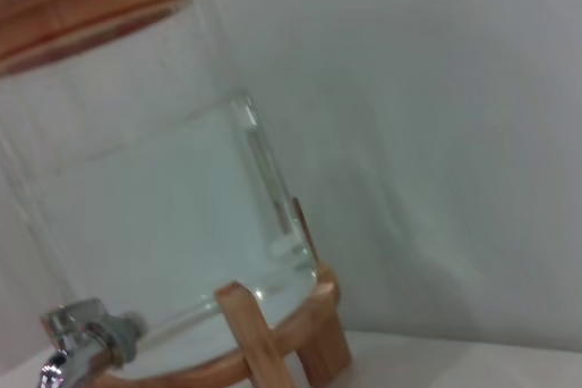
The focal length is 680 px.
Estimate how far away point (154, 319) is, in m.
0.386
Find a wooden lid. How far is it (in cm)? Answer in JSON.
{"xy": [42, 15], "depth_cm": 32.6}
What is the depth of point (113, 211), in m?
0.363
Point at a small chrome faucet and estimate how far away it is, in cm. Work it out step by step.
Location: (94, 340)
Endpoints: (42, 318), (94, 376)
Size in the image = √((94 − 42)² + (376 − 318)²) = 78 px
Physical size ≈ 4.2 cm
Distance from the camera = focal length × physical size ÷ size in the image = 680 × 4.2 ÷ 78 = 36.6 cm
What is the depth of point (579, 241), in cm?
42.1
